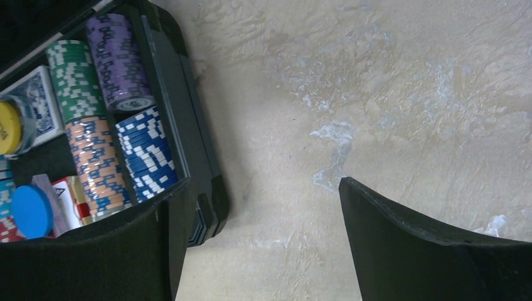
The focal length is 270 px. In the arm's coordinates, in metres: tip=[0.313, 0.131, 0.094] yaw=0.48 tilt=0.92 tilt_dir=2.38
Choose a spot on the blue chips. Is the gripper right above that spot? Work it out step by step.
Blue chips: pixel (147, 153)
Where the gripper would land: (307, 169)
Offset right in the image ≈ -0.105 m
Offset up in the image ≈ 0.013 m
Image right, in the arm's axes = (cos(yaw), sin(yaw)) = (cos(0.48), sin(0.48)) = (0.887, 0.462)
Image up, in the arm's axes = (-sin(yaw), cos(yaw)) = (-0.462, 0.887)
Move = offset right · image right + offset up · image up = -0.105 · (0.887, 0.462) + 0.013 · (-0.462, 0.887) = (-0.099, -0.037) m
Goal = tip + move = (0.313, 0.131) + (-0.099, -0.037) = (0.214, 0.094) m
Length of the move = √((-0.099)² + (-0.037)²) = 0.106 m
Lined up (within 0.02 m)? 0.106 ≥ 0.02, so no
